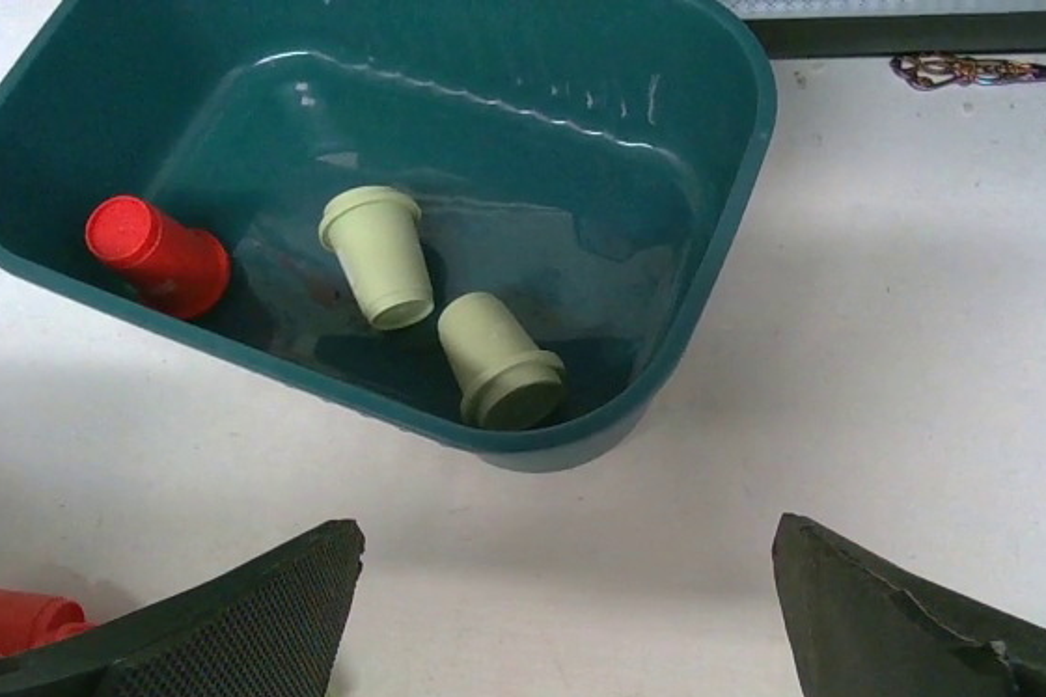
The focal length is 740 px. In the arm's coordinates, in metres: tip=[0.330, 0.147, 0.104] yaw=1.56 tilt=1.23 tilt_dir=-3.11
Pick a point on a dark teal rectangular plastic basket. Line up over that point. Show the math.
Dark teal rectangular plastic basket: at (575, 144)
Spot straight below the gripper: (584, 606)
Offset right in the picture ≈ -0.001 m
Offset up in the picture ≈ 0.176 m
Picture right, in the arm's axes = (cos(yaw), sin(yaw)) = (cos(1.56), sin(1.56)) = (0.011, 1.000)
Picture up, in the arm's axes = (-sin(yaw), cos(yaw)) = (-1.000, 0.011)
Move = offset right * picture right + offset up * picture up = -0.001 * (0.011, 1.000) + 0.176 * (-1.000, 0.011) = (-0.176, 0.001) m
Target = tip + move = (0.330, 0.147) + (-0.176, 0.001) = (0.154, 0.148) m
Distance to move = sqrt((-0.176)^2 + 0.001^2) = 0.176 m
Lined up already (within 0.02 m)? 0.176 >= 0.02, so no
